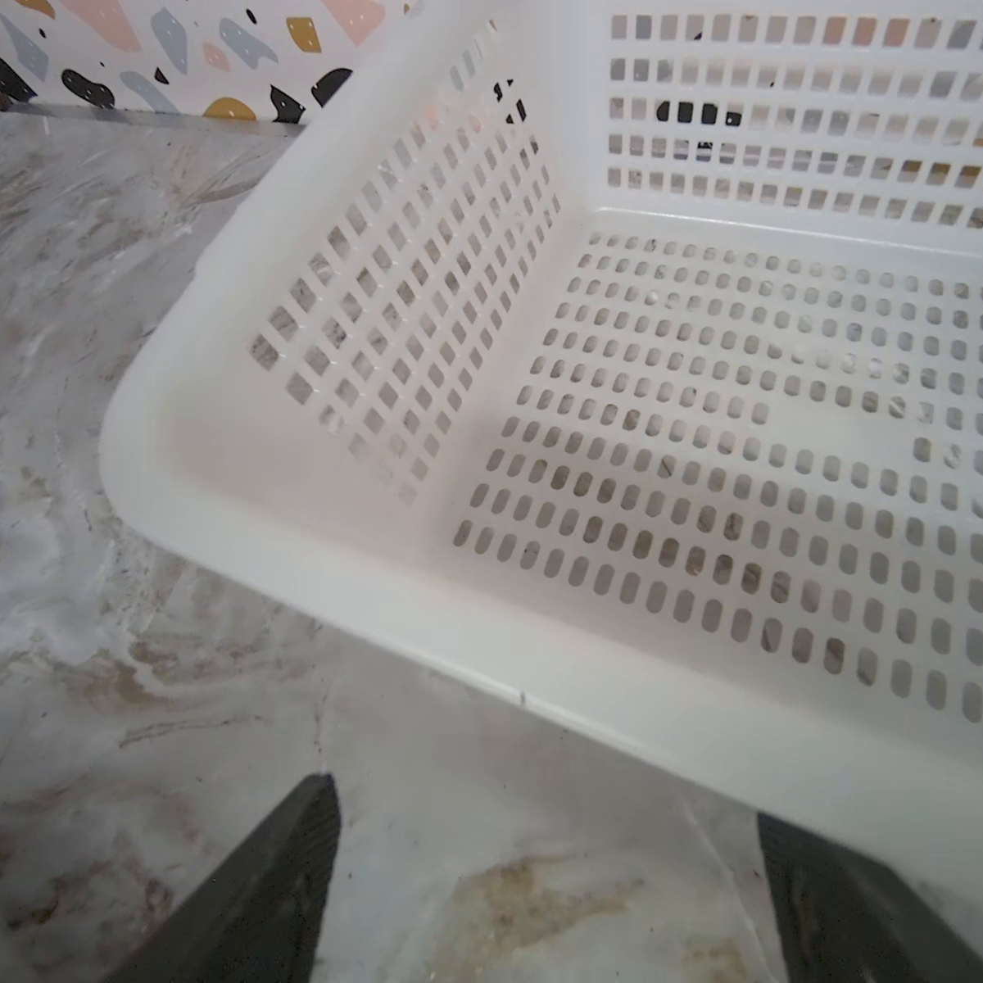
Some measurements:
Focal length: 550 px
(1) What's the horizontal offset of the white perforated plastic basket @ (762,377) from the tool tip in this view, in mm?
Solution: 86 mm to the right
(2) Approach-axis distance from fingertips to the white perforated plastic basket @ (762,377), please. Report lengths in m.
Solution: 0.151 m
